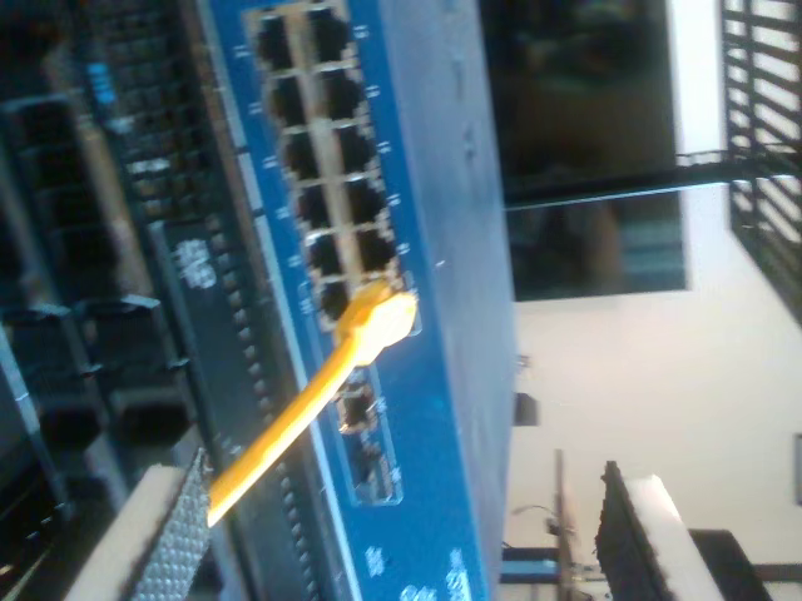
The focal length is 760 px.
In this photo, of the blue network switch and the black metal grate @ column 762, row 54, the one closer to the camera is the blue network switch.
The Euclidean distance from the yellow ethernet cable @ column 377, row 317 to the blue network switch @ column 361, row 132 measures 4.8 centimetres.
